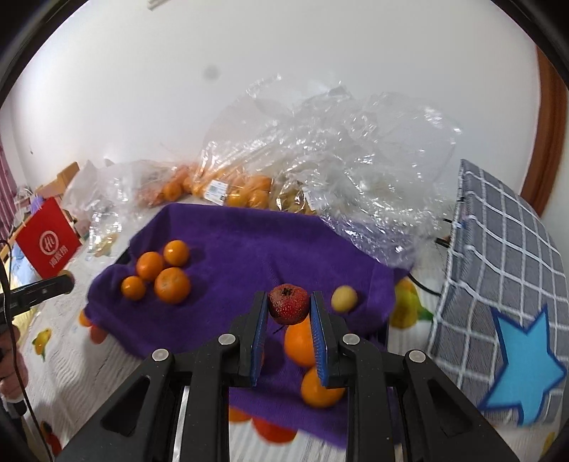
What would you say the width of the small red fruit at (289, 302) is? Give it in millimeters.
That'd be about 21 mm.
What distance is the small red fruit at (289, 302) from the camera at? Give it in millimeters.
Approximately 110 mm.
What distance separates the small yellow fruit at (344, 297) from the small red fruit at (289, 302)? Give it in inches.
Close to 3.8 in.
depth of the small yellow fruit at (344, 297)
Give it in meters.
Maybe 0.190 m.
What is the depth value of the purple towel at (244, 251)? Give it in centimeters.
Its depth is about 27.3 cm.
